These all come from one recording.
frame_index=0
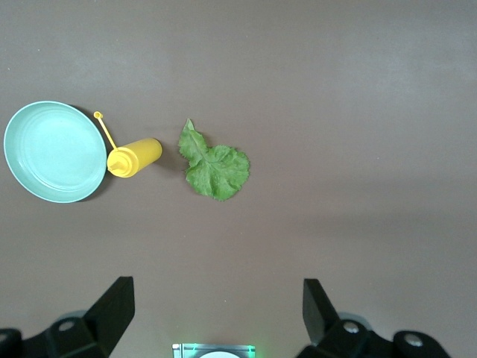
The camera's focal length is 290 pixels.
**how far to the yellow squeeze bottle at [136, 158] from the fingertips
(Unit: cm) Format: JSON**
{"estimate_cm": 32.4}

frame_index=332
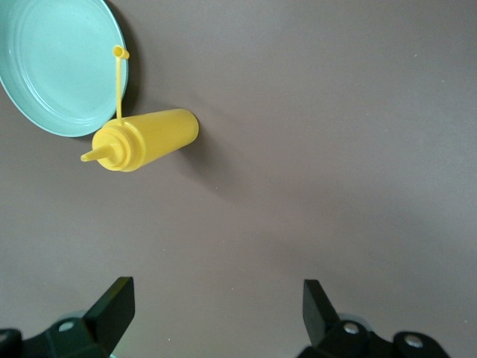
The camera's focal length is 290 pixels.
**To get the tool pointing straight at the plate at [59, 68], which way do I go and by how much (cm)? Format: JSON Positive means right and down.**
{"right_cm": -23.3, "down_cm": -18.5}

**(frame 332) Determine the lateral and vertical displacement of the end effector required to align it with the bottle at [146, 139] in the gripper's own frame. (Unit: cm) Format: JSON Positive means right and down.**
{"right_cm": -7.2, "down_cm": -8.5}

